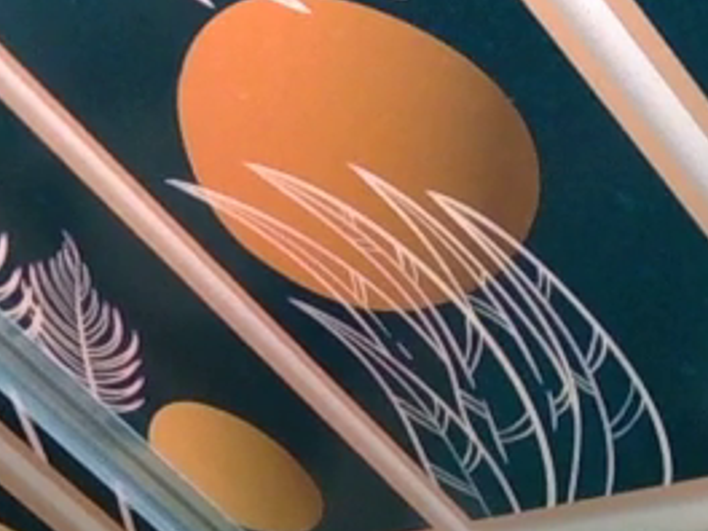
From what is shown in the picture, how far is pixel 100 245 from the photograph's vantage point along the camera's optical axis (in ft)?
2.610

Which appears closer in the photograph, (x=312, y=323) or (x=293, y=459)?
(x=312, y=323)

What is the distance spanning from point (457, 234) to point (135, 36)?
0.745ft

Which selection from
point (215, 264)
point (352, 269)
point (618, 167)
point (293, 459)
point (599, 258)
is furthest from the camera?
point (293, 459)

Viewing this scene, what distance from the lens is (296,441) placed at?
869 mm

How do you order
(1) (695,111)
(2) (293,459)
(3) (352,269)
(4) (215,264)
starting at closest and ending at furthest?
(1) (695,111), (3) (352,269), (4) (215,264), (2) (293,459)

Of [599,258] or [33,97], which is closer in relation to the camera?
[599,258]

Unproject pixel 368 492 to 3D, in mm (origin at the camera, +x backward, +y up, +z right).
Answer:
(-874, -188, 12)

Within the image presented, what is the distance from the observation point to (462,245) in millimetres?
655

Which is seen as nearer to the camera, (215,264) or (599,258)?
(599,258)

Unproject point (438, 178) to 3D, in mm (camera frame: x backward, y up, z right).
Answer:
(-627, 49, 47)

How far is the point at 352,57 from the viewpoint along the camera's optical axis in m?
0.595

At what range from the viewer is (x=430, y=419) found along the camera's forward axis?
2.559 ft

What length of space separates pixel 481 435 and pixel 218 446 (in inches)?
10.33

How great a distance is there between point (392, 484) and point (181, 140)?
0.337 metres

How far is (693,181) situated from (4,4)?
423 mm

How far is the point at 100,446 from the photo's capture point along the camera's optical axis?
956 mm

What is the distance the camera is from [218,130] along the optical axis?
26.31 inches

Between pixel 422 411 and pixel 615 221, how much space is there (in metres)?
0.237

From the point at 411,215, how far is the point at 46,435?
46.3cm

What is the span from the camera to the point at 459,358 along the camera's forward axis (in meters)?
0.722

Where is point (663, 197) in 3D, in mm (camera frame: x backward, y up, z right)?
(-578, 34, 160)

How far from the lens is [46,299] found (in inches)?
34.32
